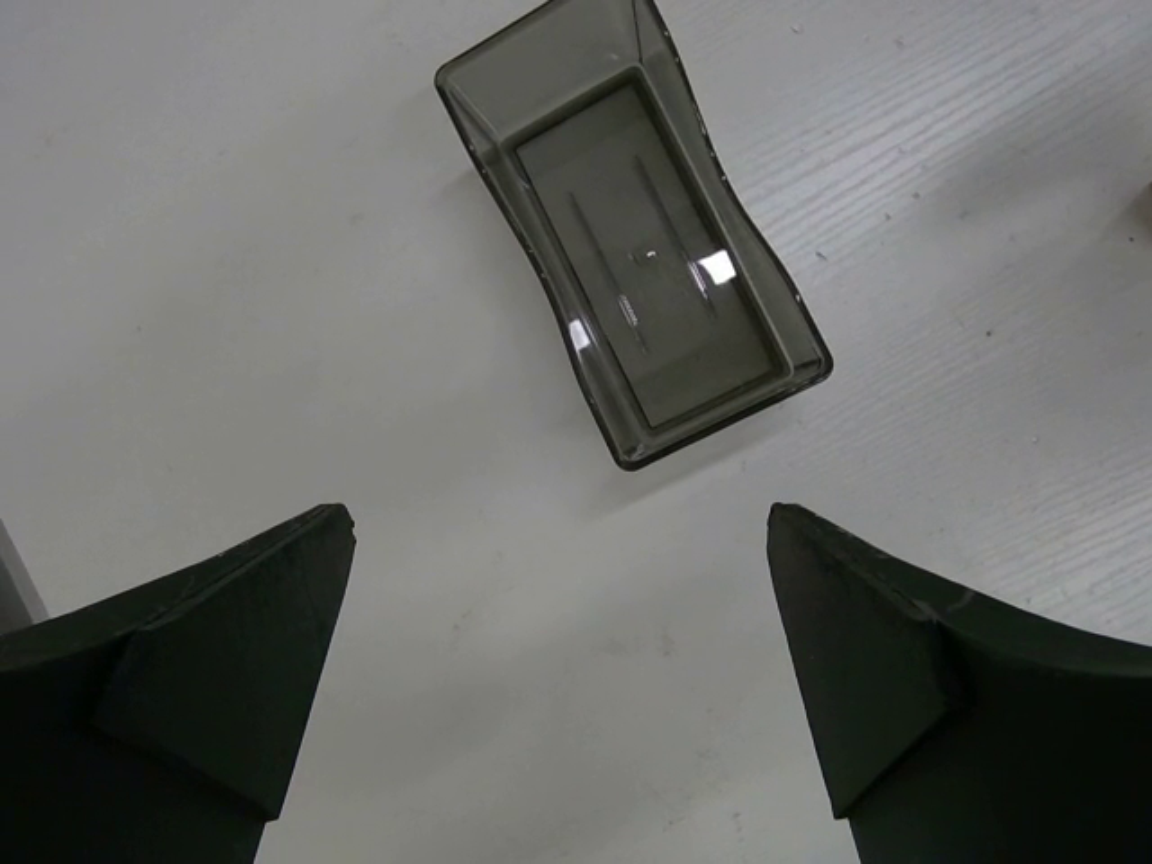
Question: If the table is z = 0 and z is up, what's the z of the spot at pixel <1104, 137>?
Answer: roughly 0.0 centimetres

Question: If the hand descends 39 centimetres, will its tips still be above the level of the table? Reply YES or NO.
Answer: NO

